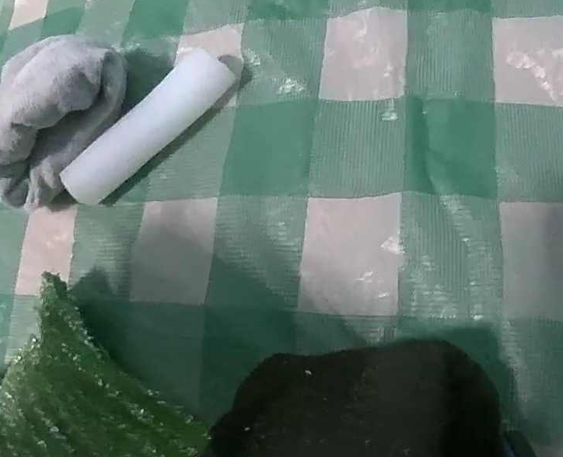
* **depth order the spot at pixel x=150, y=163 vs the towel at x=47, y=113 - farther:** the spot at pixel x=150, y=163
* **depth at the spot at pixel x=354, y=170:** 6 inches
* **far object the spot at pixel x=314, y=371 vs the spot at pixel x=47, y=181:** the spot at pixel x=47, y=181
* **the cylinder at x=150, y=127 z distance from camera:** 6 inches
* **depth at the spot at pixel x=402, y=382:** 4 inches
